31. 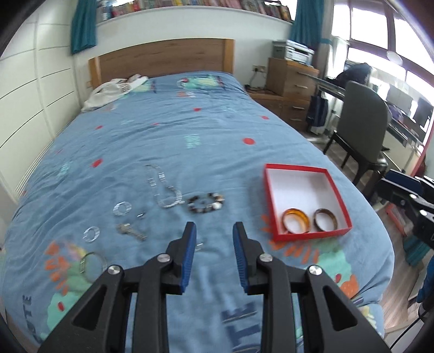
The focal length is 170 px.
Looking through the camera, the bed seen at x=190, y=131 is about 63.1 centimetres away.
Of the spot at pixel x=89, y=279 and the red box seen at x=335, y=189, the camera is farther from the red box seen at x=335, y=189.
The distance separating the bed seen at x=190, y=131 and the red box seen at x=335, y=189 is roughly 54.9 centimetres.
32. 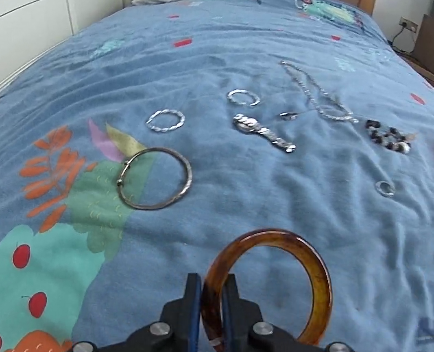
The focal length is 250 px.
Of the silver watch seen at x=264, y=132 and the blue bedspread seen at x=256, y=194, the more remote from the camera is the silver watch.
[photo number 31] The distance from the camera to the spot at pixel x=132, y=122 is 70.7 centimetres.
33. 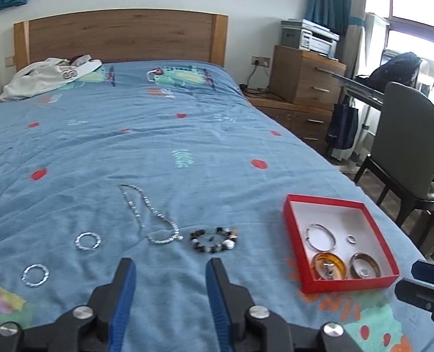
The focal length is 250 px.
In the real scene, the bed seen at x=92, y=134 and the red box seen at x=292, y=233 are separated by 58.8 centimetres, point to point.
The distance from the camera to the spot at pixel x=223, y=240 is 40.8 centimetres.
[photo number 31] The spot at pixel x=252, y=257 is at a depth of 7.8 centimetres.
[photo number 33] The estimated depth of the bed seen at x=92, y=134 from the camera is 66.3 centimetres.
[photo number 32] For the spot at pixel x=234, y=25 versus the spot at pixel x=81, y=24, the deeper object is the spot at pixel x=81, y=24.
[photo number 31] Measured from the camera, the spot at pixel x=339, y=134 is 92.6 centimetres away.
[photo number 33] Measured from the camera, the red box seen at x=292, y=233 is 43.7 centimetres away.
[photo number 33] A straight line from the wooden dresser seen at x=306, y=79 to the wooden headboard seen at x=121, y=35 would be 135.8 centimetres long.
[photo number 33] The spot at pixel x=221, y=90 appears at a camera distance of 140.2 centimetres.
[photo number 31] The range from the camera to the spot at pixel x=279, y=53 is 133.9 centimetres.
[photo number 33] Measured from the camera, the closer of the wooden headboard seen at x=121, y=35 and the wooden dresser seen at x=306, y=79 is the wooden headboard.
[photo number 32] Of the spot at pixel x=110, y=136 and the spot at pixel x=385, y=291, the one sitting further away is the spot at pixel x=110, y=136.
